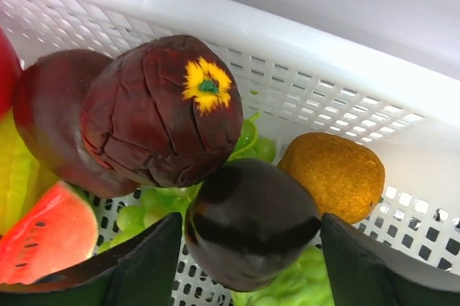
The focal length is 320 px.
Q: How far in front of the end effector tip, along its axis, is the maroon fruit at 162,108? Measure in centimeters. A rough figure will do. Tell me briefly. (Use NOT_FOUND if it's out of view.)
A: I'd say 1 centimetre.
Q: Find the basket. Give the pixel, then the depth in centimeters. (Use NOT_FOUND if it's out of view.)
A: 444,169, 15 centimetres
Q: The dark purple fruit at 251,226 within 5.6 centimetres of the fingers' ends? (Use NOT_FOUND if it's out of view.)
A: Yes.
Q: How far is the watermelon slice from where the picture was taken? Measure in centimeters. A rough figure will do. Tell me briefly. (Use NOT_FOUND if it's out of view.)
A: Maybe 19 centimetres.
